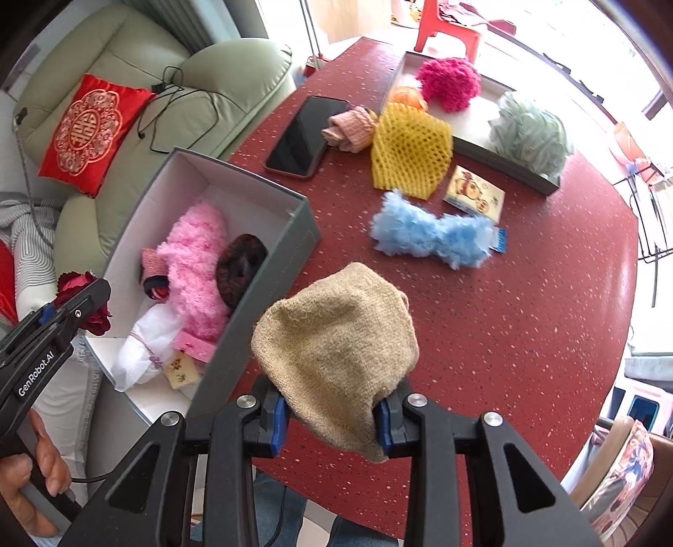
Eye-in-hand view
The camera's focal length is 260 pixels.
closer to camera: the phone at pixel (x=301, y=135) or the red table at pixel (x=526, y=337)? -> The red table.
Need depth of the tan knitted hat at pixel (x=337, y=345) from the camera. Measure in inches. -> 3.3 in.
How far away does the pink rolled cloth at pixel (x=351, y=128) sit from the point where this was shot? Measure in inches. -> 10.8 in.
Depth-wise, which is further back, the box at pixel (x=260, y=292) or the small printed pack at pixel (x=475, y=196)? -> The small printed pack.
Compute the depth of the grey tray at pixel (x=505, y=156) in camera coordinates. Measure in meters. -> 0.262 m.
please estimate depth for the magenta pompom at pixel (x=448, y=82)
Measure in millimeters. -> 257 mm.
